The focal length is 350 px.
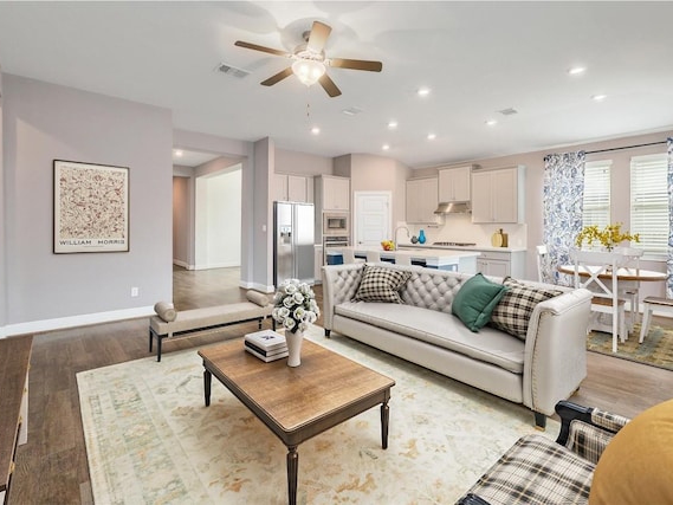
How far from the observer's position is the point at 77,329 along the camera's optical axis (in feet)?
13.5

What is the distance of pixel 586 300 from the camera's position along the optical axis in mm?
2394

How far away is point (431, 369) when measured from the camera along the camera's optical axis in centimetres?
276

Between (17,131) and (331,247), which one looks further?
(331,247)

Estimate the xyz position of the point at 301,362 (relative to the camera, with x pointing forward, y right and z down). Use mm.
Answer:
(2178, -220, 689)

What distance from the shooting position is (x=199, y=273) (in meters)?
8.94

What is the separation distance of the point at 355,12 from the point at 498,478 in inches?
115

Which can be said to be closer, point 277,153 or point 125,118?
point 125,118

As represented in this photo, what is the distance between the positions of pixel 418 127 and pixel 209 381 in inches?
182

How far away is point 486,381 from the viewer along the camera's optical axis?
235cm

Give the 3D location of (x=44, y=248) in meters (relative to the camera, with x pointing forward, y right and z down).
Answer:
(4.02, -3.34, -0.04)

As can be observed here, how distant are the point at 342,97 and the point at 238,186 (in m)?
7.11

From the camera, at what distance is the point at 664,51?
9.71 ft

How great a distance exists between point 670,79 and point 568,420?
4112 millimetres

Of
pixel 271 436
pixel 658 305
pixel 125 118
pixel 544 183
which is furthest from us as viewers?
pixel 544 183

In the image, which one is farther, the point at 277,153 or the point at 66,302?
the point at 277,153

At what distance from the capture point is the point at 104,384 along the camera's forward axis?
2697mm

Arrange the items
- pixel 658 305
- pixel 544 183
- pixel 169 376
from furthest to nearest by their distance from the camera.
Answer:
pixel 544 183 > pixel 658 305 > pixel 169 376

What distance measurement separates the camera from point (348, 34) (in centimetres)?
286

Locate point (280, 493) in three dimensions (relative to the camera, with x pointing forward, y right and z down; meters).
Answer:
(1.63, -0.26, 1.13)

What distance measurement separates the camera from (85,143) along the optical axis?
13.9ft

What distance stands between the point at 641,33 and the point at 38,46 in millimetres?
5137

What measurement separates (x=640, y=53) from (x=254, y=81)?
12.0 feet
